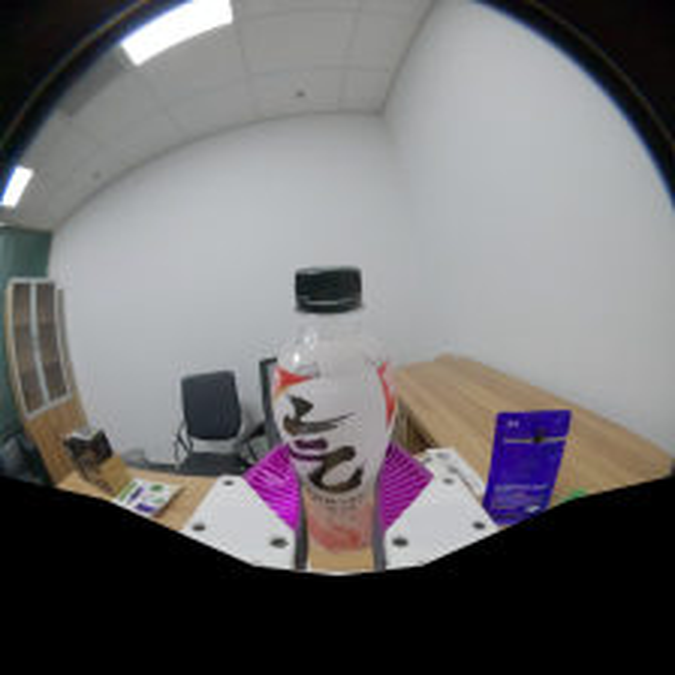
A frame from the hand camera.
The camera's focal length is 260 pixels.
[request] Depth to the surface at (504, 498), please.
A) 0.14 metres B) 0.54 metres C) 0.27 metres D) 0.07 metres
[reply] C
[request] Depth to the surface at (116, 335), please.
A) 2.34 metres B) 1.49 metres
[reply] B
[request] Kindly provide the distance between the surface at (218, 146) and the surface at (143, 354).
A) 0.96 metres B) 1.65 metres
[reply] B
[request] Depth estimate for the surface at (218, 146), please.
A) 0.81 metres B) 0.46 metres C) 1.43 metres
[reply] C
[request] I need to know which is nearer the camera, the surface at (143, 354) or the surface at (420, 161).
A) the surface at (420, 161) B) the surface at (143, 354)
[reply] A
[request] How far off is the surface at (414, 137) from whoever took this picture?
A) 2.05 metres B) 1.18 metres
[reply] B
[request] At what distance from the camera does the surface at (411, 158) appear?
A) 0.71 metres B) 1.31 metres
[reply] B
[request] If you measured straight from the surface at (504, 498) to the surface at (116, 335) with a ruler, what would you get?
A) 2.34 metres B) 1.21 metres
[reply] A
